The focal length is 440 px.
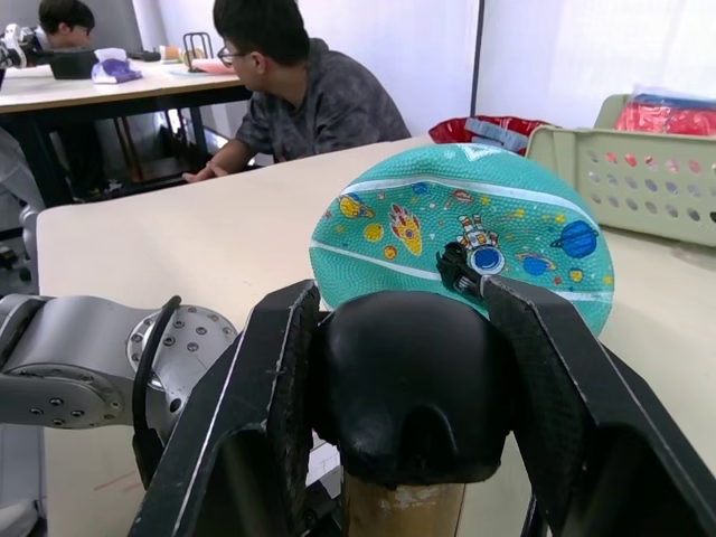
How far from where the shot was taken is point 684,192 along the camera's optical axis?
0.418 meters

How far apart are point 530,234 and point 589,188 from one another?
0.286 m

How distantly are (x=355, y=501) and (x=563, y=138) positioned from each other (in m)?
0.476

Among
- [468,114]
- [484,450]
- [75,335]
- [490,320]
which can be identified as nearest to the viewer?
[484,450]

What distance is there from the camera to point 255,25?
0.941m

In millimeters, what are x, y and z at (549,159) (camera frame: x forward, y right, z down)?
(482, 213, -116)

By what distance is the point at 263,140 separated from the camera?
3.974 ft

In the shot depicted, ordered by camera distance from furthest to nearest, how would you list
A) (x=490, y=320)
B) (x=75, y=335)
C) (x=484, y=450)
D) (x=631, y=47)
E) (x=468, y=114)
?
1. (x=468, y=114)
2. (x=631, y=47)
3. (x=75, y=335)
4. (x=490, y=320)
5. (x=484, y=450)

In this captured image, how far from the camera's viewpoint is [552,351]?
0.066 m

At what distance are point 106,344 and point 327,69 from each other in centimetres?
95.0

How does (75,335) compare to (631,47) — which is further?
(631,47)

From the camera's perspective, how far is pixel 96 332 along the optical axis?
0.707 feet

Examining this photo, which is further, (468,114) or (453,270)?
(468,114)

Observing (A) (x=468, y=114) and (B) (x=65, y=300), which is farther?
(A) (x=468, y=114)

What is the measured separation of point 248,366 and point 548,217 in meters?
0.211

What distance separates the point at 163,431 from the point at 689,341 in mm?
364

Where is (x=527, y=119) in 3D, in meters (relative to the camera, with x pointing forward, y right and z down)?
(0.794, 0.309, -0.265)

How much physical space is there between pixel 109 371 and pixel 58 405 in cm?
3.3

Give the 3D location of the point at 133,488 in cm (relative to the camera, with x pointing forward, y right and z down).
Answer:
(24.1, -12.4, 12.4)

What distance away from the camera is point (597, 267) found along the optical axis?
0.739 ft

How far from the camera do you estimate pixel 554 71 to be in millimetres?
803

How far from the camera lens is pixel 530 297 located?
0.078m

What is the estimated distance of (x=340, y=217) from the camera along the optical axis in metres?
0.275
